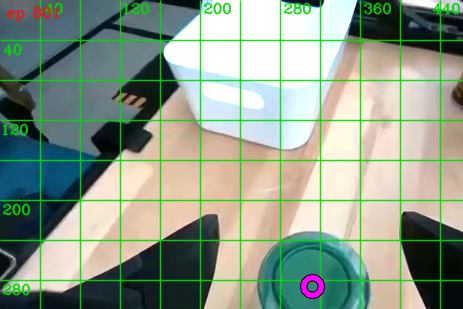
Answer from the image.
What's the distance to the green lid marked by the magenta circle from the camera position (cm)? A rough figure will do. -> 12
